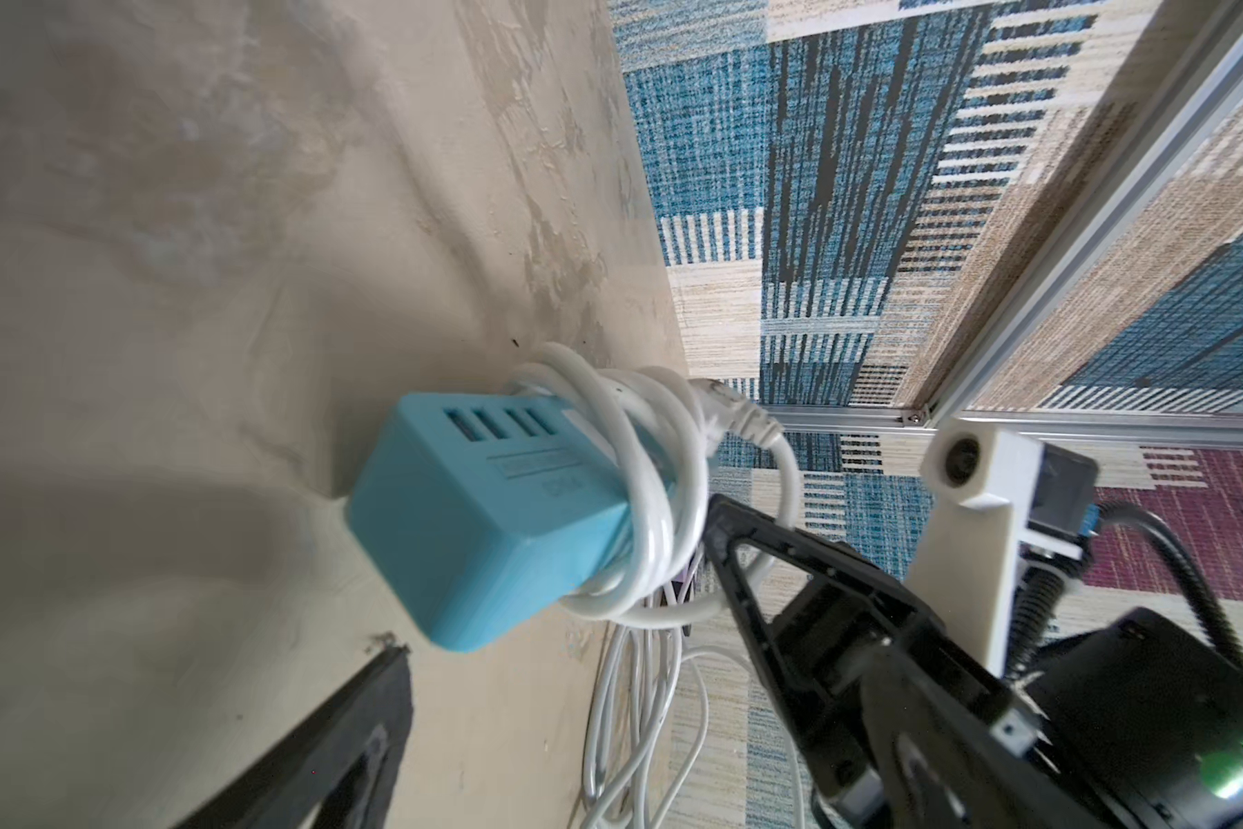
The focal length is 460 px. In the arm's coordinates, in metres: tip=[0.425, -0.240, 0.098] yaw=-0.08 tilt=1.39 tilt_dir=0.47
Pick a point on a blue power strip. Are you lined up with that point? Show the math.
Blue power strip: at (485, 510)
Going straight down, the gripper lands at: (332, 632)
Gap right in the image: about -0.015 m (as if seen from straight overhead; perspective puts the point's pixel right of the landing spot)
Gap up in the image: about 0.031 m
Image right, in the arm's axes = (cos(yaw), sin(yaw)) = (cos(-0.08), sin(-0.08)) = (0.997, -0.080)
Image up, in the arm's axes = (-sin(yaw), cos(yaw)) = (0.080, 0.997)
Move = gap right * image right + gap up * image up = -0.015 * (0.997, -0.080) + 0.031 * (0.080, 0.997) = (-0.012, 0.032) m
New position = tip + move = (0.425, -0.240) + (-0.012, 0.032) = (0.413, -0.208) m
Length of the move = sqrt((-0.012)^2 + 0.032^2) = 0.034 m
Lined up (within 0.02 m)? 0.034 >= 0.02, so no
